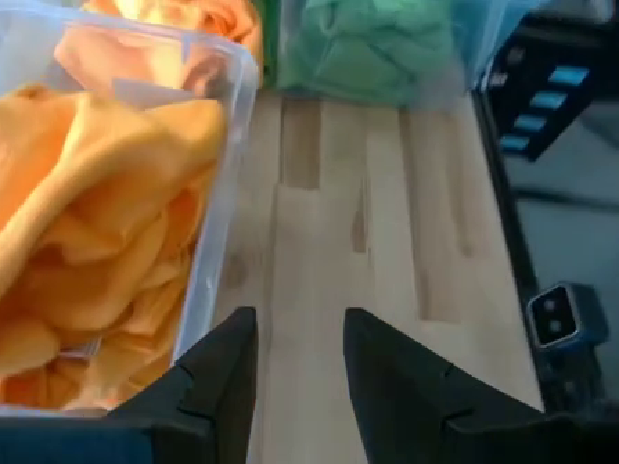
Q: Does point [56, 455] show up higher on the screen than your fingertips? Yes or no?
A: No.
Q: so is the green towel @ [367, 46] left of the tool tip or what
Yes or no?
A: no
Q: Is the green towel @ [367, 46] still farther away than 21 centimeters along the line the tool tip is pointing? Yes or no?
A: yes
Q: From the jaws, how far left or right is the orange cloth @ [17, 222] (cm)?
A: It comes to 10.8 centimeters left.
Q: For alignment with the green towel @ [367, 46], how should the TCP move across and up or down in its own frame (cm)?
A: The gripper should go 9.0 centimeters right and 9.7 centimeters up.
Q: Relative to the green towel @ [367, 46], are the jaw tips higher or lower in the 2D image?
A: In the 2D image, the jaw tips appear lower than the green towel @ [367, 46].
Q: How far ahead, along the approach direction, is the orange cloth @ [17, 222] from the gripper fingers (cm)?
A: 7.3 centimeters ahead.
